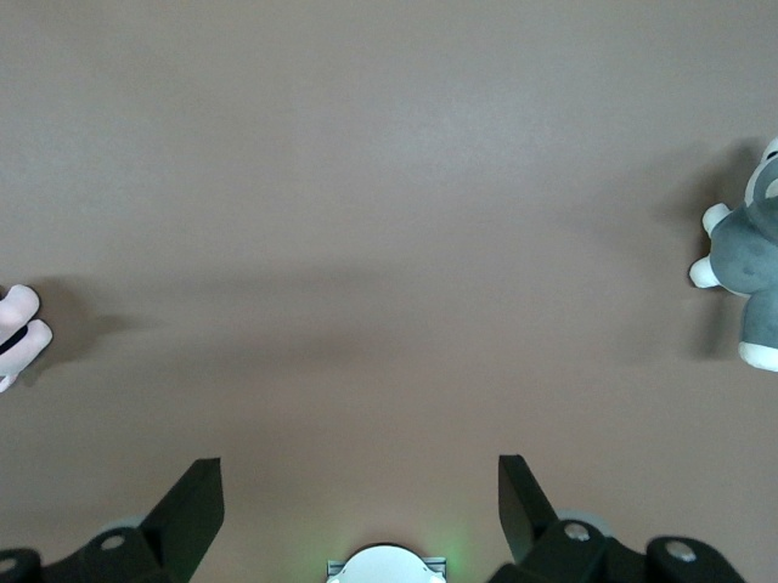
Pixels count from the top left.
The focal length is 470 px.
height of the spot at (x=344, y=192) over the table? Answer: It's 0.0 centimeters up.
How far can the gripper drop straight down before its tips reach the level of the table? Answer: The tips are 48.2 centimeters up.
